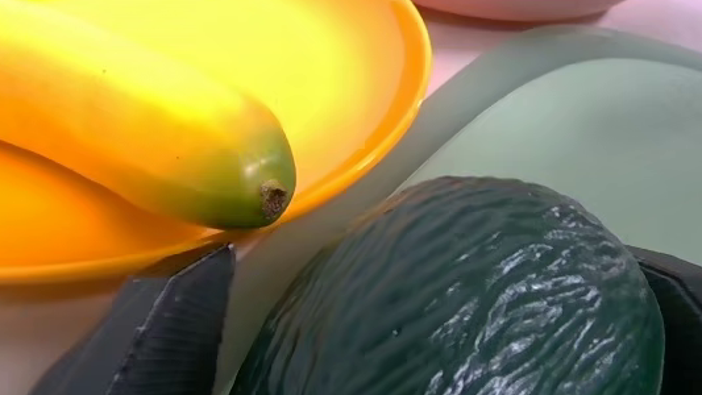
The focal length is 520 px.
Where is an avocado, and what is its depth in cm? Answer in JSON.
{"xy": [453, 370], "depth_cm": 5.9}
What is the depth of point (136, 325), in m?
0.07
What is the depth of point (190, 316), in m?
0.08
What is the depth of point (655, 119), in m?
0.18
